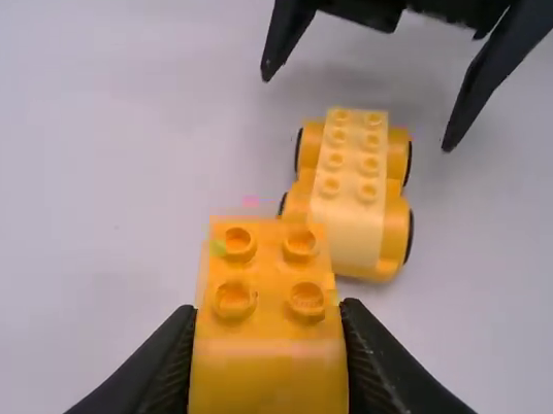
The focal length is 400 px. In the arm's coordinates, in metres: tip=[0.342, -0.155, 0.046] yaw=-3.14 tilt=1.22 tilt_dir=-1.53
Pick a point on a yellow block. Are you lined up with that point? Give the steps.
Yellow block: pixel (268, 375)
Going straight down, the gripper lands at: (269, 323)
Gap right in the picture ~ 0.000 m
Gap up in the picture ~ -0.014 m
Picture right, in the arm's axes = (cos(yaw), sin(yaw)) = (cos(-3.14), sin(-3.14)) = (-1.000, -0.002)
Picture up, in the arm's axes = (-sin(yaw), cos(yaw)) = (0.002, -1.000)
Move = gap right * picture right + gap up * picture up = 0.000 * (-1.000, -0.002) + (-0.014) * (0.002, -1.000) = (0.000, 0.014) m
Target = tip + move = (0.342, -0.155) + (0.000, 0.014) = (0.342, -0.141) m
Length of the move = sqrt(0.000**2 + 0.014**2) = 0.014 m
Lined up (within 0.02 m)? 0.014 < 0.02, so yes
